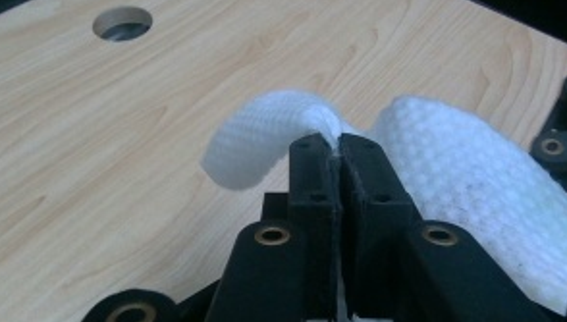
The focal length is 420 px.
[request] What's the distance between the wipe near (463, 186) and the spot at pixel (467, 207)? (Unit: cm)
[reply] 0.5 centimeters.
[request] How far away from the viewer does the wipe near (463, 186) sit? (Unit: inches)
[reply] 3.6 inches.
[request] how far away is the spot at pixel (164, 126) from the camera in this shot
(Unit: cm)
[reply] 29.1 centimeters.
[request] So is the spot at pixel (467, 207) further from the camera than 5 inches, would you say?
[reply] Nope.
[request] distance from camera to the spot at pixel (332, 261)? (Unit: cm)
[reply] 7.9 centimeters.
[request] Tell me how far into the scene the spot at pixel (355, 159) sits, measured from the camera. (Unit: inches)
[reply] 3.7 inches.
